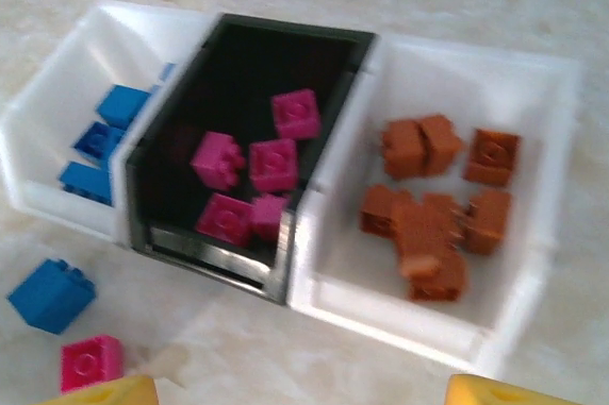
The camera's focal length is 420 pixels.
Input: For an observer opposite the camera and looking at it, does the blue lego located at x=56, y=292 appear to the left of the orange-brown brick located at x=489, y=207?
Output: no
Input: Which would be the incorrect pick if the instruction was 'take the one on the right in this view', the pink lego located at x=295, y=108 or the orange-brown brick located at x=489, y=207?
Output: the pink lego
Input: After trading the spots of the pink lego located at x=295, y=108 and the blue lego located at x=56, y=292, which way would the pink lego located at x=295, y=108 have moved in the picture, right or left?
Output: left
